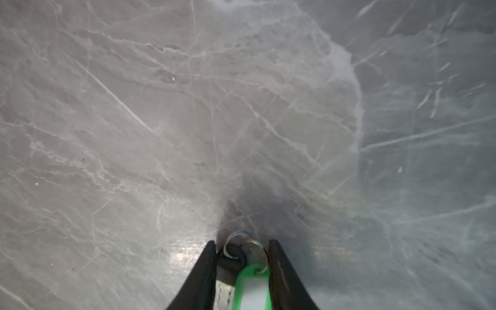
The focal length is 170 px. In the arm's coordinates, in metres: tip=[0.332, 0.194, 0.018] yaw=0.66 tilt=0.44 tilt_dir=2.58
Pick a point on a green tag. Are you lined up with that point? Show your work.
Green tag: pixel (252, 284)
Where the gripper would land: (241, 243)
Offset right in the picture ≈ 0.007 m
Offset up in the picture ≈ -0.017 m
Picture right, in the arm's axes = (cos(yaw), sin(yaw)) = (cos(0.66), sin(0.66)) = (0.790, 0.613)
Picture up, in the arm's axes = (-sin(yaw), cos(yaw)) = (-0.613, 0.790)
Move = offset right × picture right + offset up × picture up = 0.007 × (0.790, 0.613) + (-0.017) × (-0.613, 0.790) = (0.016, -0.009) m
Target = tip + move = (0.332, 0.194) + (0.016, -0.009) = (0.348, 0.185) m
Distance to move = √(0.016² + (-0.009)²) = 0.018 m
Lined up (within 0.02 m)? 0.018 < 0.02, so yes
